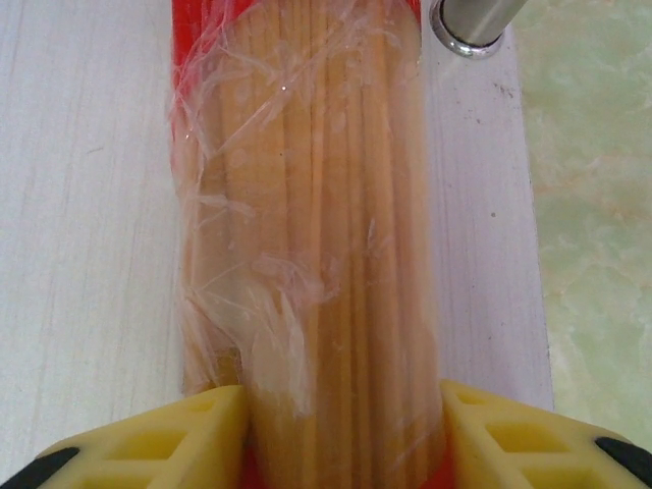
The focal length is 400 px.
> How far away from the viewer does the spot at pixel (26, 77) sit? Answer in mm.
Somewhere near 120mm.
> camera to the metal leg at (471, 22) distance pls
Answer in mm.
The depth is 145mm.
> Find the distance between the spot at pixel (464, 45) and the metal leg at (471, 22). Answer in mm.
It comes to 8mm.
